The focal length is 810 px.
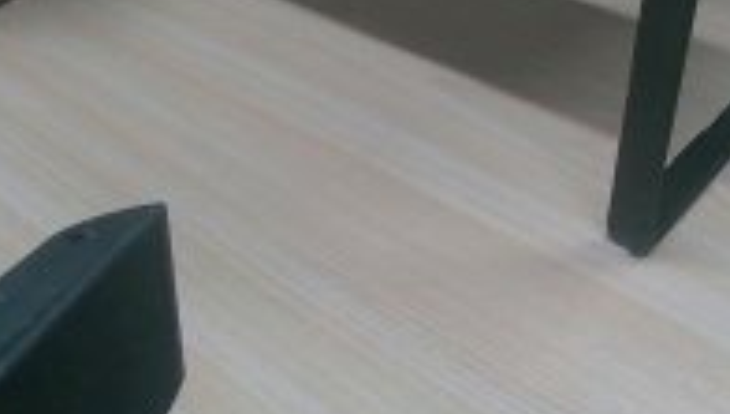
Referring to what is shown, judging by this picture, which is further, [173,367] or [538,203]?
[538,203]

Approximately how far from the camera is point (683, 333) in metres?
0.244

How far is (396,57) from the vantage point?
394mm

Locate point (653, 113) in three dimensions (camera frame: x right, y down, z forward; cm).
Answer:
(9.1, -2.9, 24.5)

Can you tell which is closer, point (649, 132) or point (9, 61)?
point (649, 132)

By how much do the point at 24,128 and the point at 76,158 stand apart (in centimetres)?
3.7

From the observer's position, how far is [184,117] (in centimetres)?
35.5

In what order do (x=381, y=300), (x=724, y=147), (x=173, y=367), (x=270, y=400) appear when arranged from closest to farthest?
(x=173, y=367), (x=270, y=400), (x=381, y=300), (x=724, y=147)

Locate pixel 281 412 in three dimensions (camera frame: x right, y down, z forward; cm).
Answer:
(-2.2, 5.7, 23.0)

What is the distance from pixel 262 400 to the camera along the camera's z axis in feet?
0.762

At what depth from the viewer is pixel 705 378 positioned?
23.0 cm

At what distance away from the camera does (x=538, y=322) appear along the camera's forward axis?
0.251 m

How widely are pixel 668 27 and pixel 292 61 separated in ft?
0.681

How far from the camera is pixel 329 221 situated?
29.6cm

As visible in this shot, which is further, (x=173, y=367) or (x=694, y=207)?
(x=694, y=207)

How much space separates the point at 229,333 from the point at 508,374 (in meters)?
0.085

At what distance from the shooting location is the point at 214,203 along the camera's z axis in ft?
1.004

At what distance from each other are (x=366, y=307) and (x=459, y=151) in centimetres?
9.7

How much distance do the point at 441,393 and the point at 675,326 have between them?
79mm

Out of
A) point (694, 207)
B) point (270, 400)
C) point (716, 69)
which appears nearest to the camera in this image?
point (270, 400)

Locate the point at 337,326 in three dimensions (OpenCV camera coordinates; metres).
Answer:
(-0.008, 0.037, 0.254)

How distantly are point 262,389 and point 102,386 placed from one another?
0.161 metres

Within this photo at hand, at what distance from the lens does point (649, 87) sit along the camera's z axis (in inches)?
9.48
